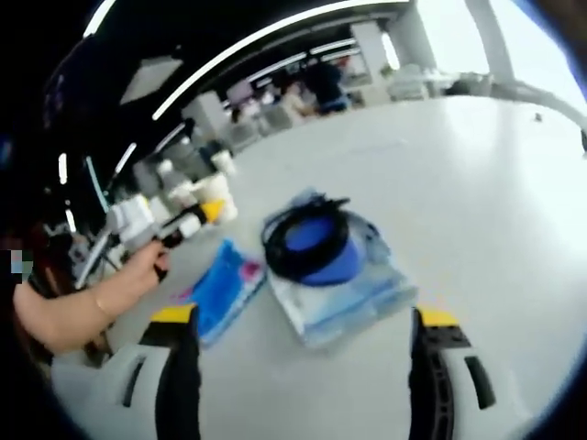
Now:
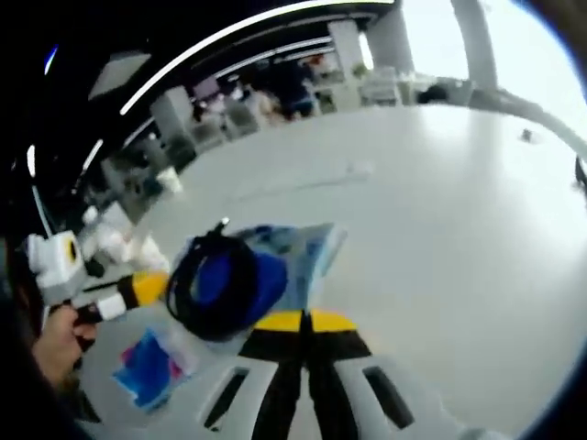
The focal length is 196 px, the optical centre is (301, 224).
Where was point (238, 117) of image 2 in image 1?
[273, 119]
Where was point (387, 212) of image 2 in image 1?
[416, 162]
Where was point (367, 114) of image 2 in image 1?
[397, 106]
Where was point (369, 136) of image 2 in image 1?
[398, 121]
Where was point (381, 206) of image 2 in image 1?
[411, 160]
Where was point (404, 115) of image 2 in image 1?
[431, 106]
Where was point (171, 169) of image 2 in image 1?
[225, 152]
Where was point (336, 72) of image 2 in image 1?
[363, 74]
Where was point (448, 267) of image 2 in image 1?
[464, 188]
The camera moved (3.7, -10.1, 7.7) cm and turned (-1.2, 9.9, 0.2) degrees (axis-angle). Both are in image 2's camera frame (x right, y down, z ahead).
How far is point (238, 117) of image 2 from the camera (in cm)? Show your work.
In image 1: (273, 119)
Lens distortion: too large to triangulate
Depth ≈ 202.9 cm
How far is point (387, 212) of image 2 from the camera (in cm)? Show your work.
In image 1: (416, 162)
Lens distortion: too large to triangulate
Depth ≈ 24.7 cm
